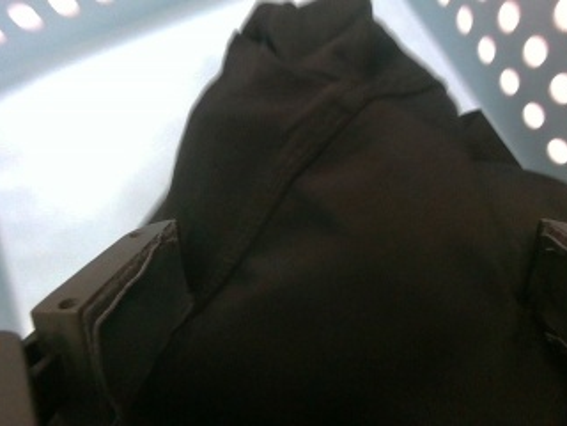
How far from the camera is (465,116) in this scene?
0.142 m

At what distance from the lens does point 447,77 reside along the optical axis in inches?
6.11

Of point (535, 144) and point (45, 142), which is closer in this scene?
point (535, 144)

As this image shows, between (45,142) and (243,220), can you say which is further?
(45,142)

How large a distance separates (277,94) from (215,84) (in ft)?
0.105

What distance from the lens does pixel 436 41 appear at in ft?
0.515

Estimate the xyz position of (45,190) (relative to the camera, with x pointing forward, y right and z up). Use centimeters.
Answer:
(15.3, -9.0, 0.8)

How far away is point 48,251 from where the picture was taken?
0.146m

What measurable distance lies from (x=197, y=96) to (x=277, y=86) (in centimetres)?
4.1

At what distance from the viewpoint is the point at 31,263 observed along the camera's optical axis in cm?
14.5

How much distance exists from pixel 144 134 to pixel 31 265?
0.063 m

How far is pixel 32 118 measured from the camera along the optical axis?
162 mm

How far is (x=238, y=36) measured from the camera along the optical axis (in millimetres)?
162

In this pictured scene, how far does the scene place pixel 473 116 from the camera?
0.141m

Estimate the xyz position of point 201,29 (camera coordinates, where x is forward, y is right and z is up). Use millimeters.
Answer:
(169, -35, 80)

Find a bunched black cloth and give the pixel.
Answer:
(357,247)

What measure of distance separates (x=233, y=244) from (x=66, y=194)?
8.7cm

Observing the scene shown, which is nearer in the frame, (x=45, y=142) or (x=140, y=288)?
(x=140, y=288)
